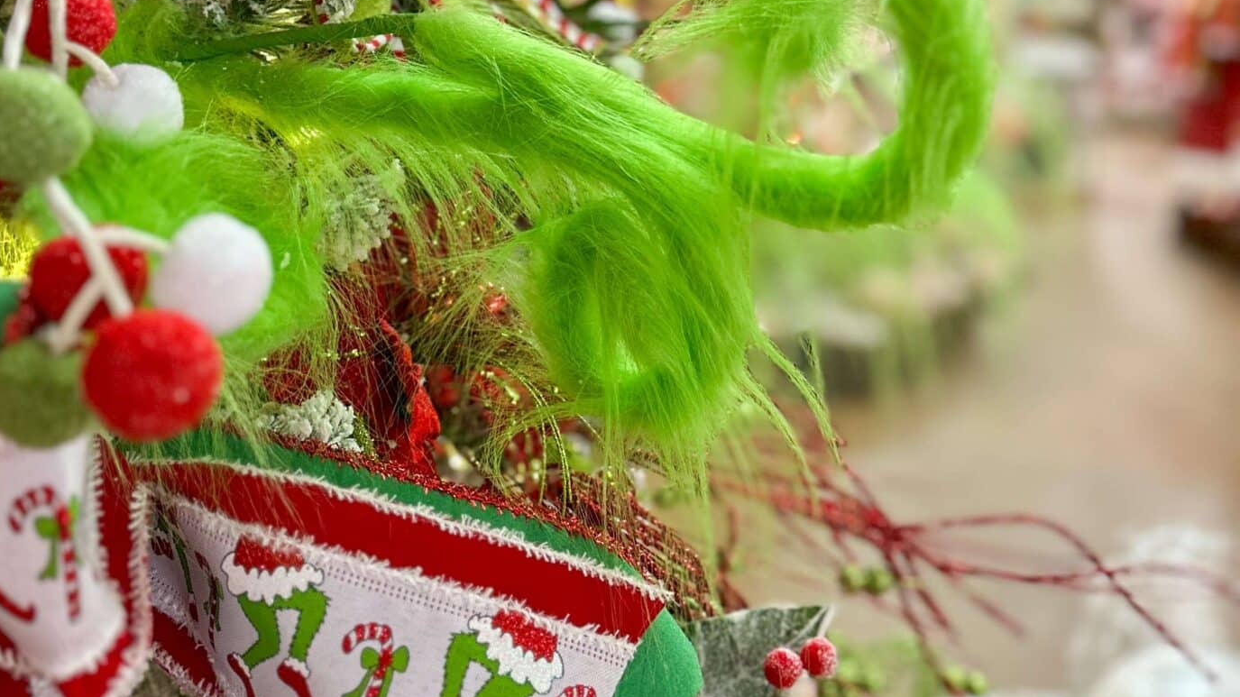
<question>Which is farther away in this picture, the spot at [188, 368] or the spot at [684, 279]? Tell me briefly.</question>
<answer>the spot at [684, 279]</answer>
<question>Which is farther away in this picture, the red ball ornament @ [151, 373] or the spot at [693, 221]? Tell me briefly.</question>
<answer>the spot at [693, 221]</answer>
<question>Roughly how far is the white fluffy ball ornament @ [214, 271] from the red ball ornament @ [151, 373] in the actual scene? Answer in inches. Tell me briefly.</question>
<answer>~1.5 inches</answer>
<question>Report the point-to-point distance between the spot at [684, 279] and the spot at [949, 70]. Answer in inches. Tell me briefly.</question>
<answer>They're about 4.6 inches apart.</answer>
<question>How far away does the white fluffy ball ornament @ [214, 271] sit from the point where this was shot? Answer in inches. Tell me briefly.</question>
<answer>Somewhere near 26.4 inches.</answer>
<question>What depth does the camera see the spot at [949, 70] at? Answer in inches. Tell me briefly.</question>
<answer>27.8 inches, roughly.</answer>
